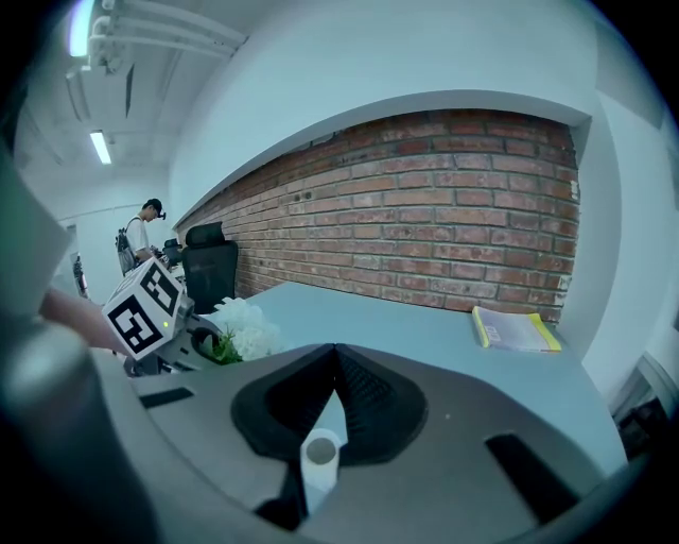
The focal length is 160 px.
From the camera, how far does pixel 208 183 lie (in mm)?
1006

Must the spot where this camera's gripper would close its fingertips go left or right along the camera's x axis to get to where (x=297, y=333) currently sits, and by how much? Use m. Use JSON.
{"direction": "left", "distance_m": 0.113}

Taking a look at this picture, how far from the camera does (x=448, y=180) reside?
41.3 centimetres

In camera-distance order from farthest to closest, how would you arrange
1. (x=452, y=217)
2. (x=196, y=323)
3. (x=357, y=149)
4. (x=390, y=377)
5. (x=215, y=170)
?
(x=215, y=170), (x=357, y=149), (x=452, y=217), (x=196, y=323), (x=390, y=377)

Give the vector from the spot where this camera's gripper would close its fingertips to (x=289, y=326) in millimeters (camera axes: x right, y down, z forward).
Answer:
(-149, 135, 370)

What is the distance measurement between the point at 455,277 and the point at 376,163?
49.1 cm

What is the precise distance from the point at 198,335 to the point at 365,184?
0.635m

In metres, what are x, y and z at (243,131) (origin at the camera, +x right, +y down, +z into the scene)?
(-0.532, -0.762, 0.657)

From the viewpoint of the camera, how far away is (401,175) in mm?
486

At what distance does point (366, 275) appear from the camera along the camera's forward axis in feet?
2.115

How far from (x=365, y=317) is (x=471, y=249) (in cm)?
41.5

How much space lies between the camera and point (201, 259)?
96.3 cm

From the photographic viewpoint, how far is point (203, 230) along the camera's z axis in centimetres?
94.7

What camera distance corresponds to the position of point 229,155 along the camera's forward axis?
76.8cm

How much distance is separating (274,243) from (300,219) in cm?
26.1

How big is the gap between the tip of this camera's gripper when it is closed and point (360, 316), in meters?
0.436

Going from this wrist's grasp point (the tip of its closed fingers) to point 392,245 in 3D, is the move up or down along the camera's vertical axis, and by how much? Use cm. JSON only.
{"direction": "up", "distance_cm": 13.0}

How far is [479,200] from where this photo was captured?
0.380 meters

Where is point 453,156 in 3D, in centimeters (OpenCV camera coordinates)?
(36.5, -35.0, 38.2)

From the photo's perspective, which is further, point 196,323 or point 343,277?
point 343,277

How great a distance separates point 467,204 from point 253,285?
1.343 meters

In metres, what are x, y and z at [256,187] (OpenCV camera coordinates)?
(-0.518, -0.502, 0.886)

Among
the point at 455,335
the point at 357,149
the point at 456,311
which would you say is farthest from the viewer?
the point at 357,149

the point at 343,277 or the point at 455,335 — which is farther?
the point at 343,277

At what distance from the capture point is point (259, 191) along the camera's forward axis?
0.878 metres

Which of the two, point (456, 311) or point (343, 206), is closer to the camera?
point (456, 311)

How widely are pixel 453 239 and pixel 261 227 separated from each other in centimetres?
99.9
